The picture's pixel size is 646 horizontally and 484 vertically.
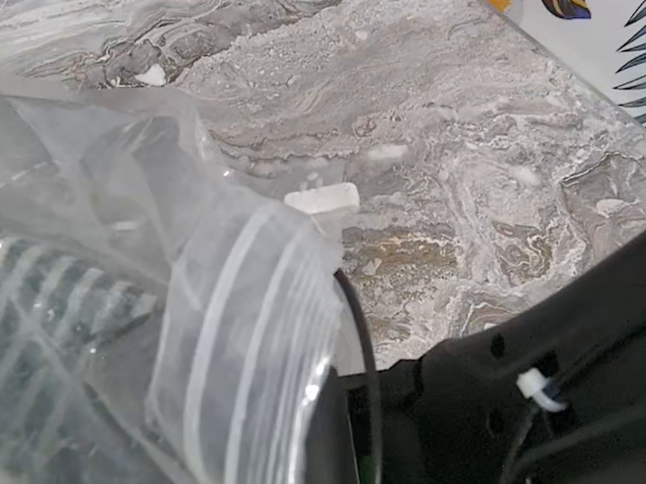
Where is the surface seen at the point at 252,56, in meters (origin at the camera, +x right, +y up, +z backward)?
(-0.055, 0.131, -0.476)

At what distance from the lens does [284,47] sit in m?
0.488

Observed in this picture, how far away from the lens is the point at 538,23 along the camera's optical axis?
622 millimetres

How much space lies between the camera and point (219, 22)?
0.486 meters

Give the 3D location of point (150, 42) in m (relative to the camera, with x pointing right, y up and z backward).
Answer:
(-0.128, 0.136, -0.457)

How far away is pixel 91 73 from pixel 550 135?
1.171 feet

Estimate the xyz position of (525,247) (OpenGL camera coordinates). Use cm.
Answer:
(14.6, -0.5, -44.6)

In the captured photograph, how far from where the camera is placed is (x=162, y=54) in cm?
45.4

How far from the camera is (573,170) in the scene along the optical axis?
0.496 m

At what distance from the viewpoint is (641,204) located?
0.495 metres

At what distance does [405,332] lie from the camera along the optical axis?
0.388 m

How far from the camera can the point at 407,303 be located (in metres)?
0.399

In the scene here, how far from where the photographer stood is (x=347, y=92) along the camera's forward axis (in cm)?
48.1
